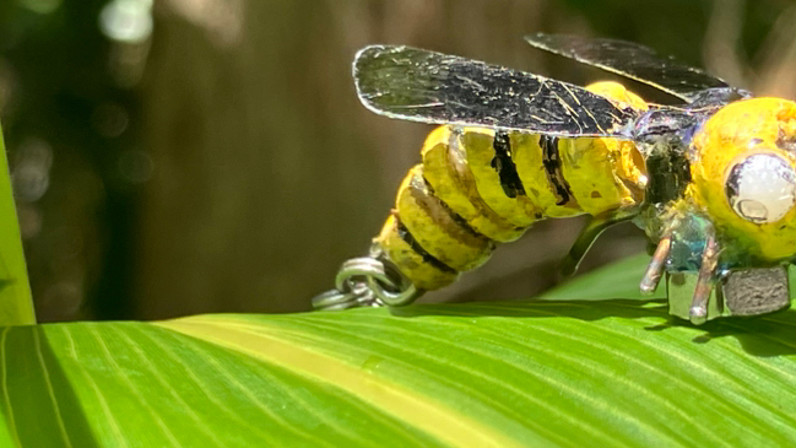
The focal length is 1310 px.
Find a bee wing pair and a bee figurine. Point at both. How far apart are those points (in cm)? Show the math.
Bee wing pair: pixel (521, 91), depth ≈ 9.4 cm
Bee figurine: pixel (605, 173), depth ≈ 9.9 cm
Difference across the image ≈ 0.8 cm
Depth difference = 9.9 - 9.4 = 0.5 cm
Distance = √(difference across the image² + depth difference²) = √(0.8² + 0.5²) = 0.9 cm
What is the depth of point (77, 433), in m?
0.068
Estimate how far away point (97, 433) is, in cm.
6.8
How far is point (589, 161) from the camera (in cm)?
9.8
